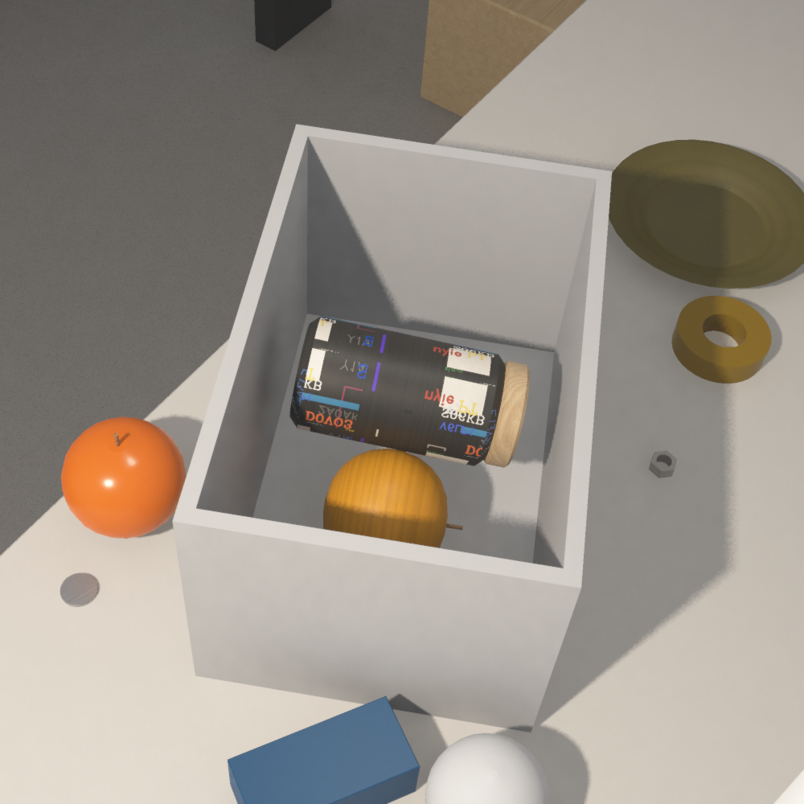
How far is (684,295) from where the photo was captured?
3.177ft

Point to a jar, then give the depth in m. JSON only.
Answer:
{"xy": [409, 393], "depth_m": 0.743}

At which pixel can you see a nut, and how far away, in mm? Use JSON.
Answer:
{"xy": [665, 459], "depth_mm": 868}

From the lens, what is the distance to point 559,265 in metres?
0.85

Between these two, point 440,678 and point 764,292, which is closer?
point 440,678

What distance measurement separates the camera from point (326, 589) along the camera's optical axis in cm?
65.0

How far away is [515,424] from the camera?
2.454ft

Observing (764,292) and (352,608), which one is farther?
(764,292)

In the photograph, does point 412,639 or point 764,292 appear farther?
point 764,292

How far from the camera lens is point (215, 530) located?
2.036 feet

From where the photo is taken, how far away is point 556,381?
2.795ft

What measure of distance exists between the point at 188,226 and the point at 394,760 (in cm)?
155.9

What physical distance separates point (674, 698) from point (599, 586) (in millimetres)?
84

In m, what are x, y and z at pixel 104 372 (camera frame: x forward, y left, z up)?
(1.929, 0.449, 0.044)

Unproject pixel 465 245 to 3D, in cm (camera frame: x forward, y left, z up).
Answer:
(85.2, -4.2, 10.4)

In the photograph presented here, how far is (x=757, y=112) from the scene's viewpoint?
1.11 metres

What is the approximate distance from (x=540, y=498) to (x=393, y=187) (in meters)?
0.22

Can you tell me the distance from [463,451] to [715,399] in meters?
0.24

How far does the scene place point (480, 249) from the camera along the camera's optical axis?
2.796ft
